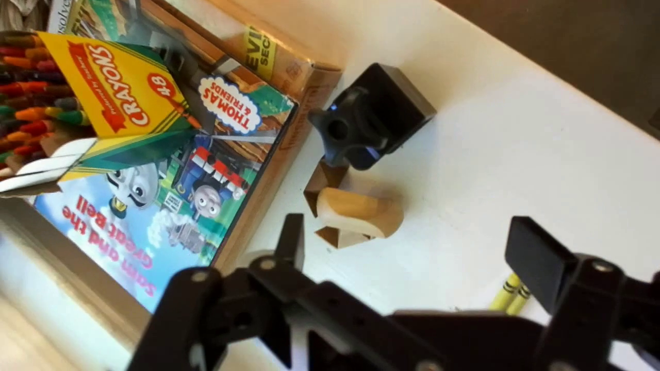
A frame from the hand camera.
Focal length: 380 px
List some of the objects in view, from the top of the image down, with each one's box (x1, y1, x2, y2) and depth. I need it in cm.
- cardboard box: [69, 0, 341, 271]; 28.0 cm
- cardboard box: [0, 32, 195, 196]; 24.6 cm
- cardboard box: [303, 159, 375, 249]; 31.5 cm

